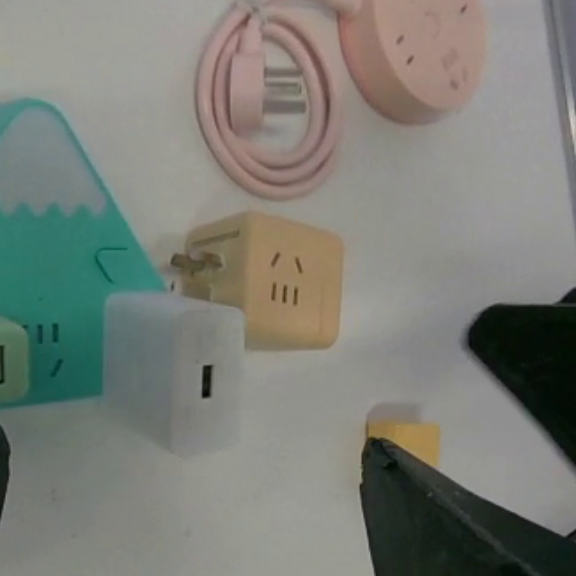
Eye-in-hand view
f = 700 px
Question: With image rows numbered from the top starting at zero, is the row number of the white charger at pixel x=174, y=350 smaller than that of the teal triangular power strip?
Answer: no

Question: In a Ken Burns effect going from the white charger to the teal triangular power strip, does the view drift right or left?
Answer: left

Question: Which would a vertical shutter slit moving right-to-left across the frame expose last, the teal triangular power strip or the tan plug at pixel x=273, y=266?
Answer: the teal triangular power strip

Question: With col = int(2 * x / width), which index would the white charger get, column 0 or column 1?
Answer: column 0

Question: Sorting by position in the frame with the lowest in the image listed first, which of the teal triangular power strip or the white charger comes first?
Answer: the white charger

